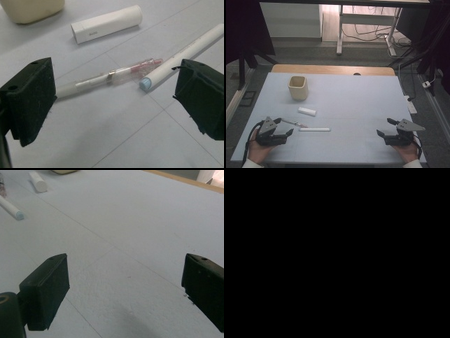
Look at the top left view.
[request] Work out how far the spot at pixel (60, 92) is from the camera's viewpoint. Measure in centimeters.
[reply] About 15.8 centimeters.
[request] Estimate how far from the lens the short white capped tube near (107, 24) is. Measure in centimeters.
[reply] About 19.8 centimeters.
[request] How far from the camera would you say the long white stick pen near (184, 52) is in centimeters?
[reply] About 18.3 centimeters.
